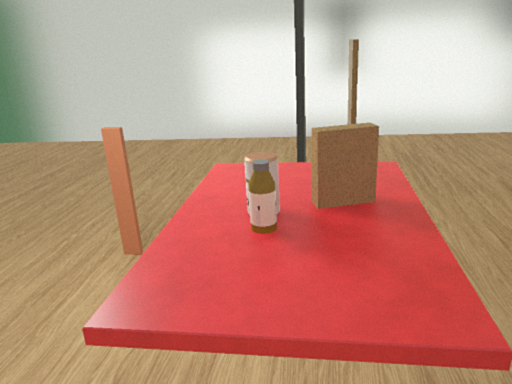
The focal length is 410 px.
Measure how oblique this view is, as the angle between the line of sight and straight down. roughly 70°
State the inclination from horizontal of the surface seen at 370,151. roughly 90°
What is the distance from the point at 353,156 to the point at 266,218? roughly 22.7 cm
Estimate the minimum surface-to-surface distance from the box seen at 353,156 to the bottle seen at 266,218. roughly 11.2 cm
